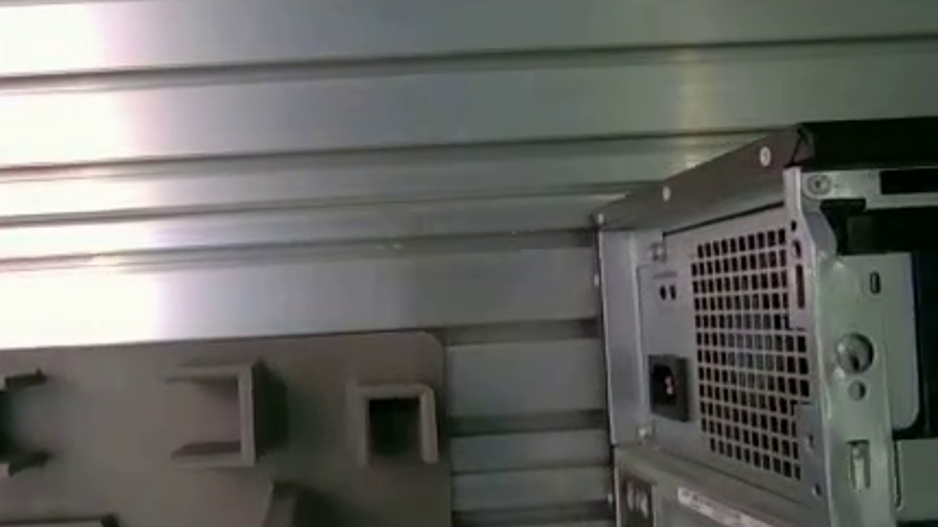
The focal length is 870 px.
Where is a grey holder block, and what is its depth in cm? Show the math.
Position in the image: (392, 416)
Endpoints: (350, 424), (436, 424)
Apparent size = 436 - 350 = 86 px
True size ~ 3.2 cm
Distance from the camera = focal length * true size / apparent size = 870 * 3.2 / 86 = 32.4 cm
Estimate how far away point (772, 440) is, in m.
0.259
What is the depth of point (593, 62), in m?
0.381
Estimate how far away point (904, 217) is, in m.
0.211
